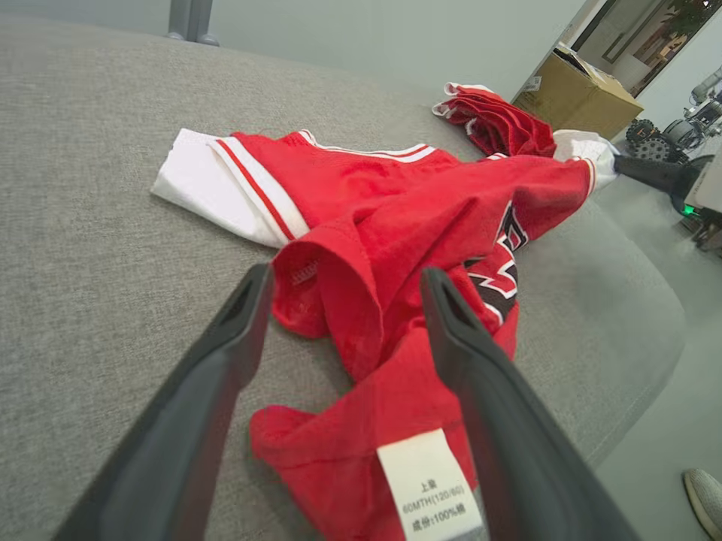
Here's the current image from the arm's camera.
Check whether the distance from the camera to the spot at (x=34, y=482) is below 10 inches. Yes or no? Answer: yes
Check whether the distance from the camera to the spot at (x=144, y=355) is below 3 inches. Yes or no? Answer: no
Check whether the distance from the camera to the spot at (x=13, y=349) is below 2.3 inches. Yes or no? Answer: no
